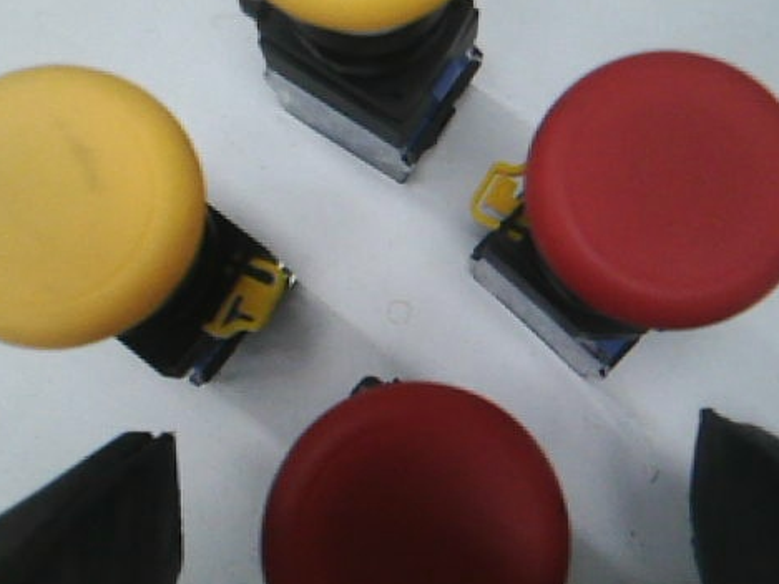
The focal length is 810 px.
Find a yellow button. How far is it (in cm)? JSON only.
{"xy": [55, 206], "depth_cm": 10.7}
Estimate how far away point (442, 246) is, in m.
0.18
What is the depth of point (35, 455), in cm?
17.4
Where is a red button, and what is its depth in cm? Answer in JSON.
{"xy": [417, 530], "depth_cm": 10.0}
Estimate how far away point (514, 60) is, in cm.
19.3
